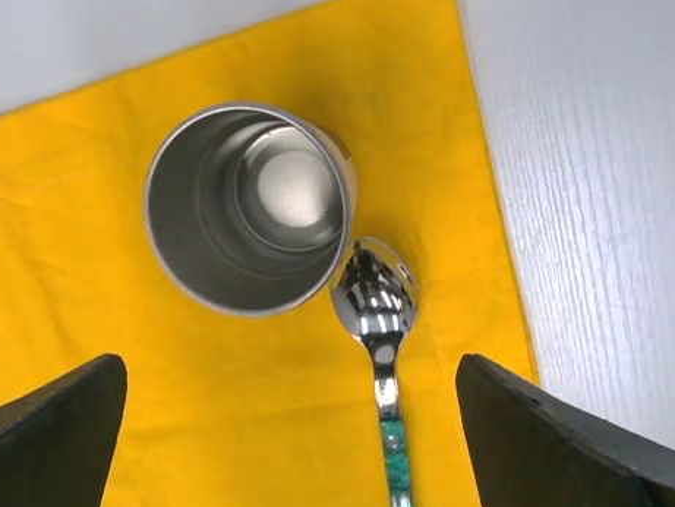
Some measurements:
> Work out how far the surface at 2,450 is from the surface at 60,84.
26.0 cm
> How far back from the lens is the surface at 117,8?
28.2 cm
> How far away from the viewer does the surface at 352,274 sit?
26.1 cm
